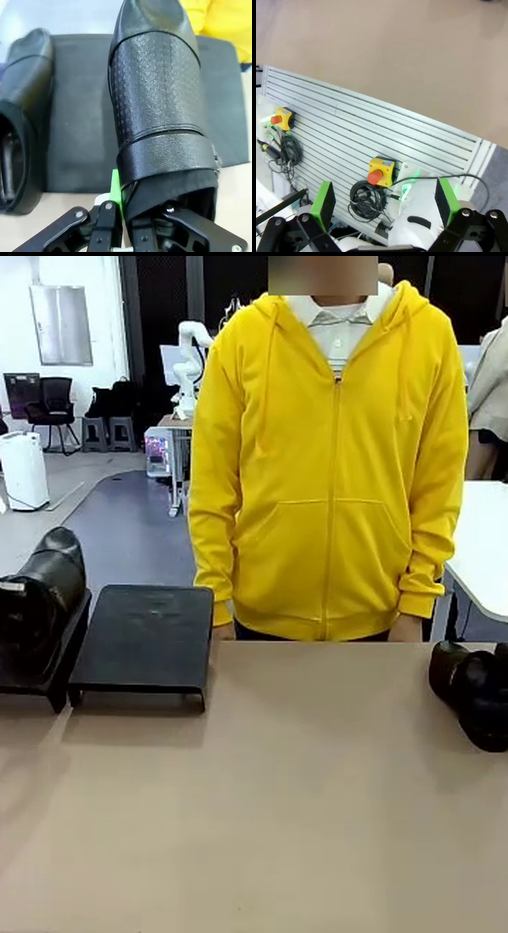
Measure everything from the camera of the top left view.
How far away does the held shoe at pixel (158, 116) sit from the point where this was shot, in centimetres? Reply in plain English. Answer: The held shoe at pixel (158, 116) appears at a camera distance of 10.3 cm.
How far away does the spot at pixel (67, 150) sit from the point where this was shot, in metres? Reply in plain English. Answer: The camera sees the spot at pixel (67, 150) at a depth of 0.265 m.
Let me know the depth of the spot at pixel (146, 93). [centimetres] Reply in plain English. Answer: From the viewpoint of this photo, the spot at pixel (146, 93) is 10.9 cm away.
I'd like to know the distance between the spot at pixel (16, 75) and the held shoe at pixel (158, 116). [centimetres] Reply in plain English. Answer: Straight-line distance, the spot at pixel (16, 75) to the held shoe at pixel (158, 116): 21.0 cm.
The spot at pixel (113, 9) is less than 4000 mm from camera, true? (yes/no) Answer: Yes
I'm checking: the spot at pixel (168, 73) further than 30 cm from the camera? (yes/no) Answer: No
